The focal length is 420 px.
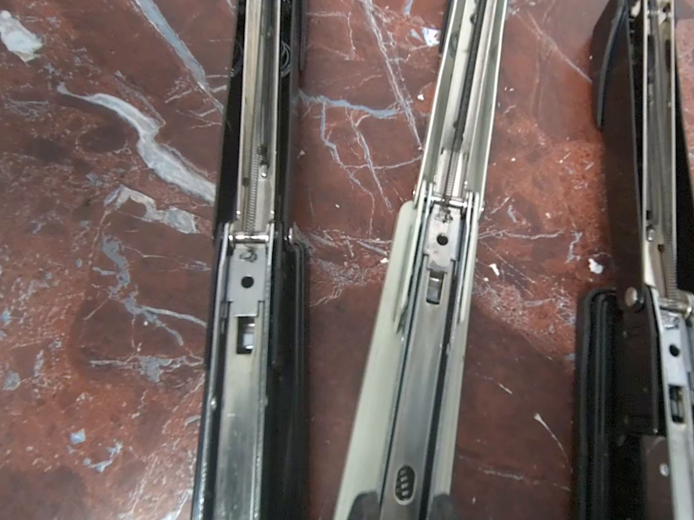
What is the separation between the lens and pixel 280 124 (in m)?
0.156

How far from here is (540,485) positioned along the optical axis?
5.50 inches

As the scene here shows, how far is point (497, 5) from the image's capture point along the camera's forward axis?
17.1cm

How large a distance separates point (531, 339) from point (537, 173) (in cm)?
6.8

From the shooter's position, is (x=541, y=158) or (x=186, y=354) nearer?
(x=186, y=354)

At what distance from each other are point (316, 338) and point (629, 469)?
0.114 metres

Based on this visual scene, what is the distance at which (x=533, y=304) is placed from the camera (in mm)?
160

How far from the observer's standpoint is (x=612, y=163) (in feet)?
0.533

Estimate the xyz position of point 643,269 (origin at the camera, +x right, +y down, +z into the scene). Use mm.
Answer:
(101, 3, 133)

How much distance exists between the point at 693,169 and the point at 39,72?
287 mm

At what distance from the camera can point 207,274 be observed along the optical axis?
0.551 feet

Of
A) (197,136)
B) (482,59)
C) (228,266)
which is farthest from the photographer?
(197,136)

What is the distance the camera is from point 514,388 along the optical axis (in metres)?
0.150

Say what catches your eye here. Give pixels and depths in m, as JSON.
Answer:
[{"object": "white stapler", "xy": [463, 153], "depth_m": 0.150}]

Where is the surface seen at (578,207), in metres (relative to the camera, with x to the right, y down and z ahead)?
(0.099, -0.021, 0.172)

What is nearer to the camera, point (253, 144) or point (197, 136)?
point (253, 144)

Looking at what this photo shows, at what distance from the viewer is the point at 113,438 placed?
151mm

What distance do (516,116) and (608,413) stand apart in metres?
0.122
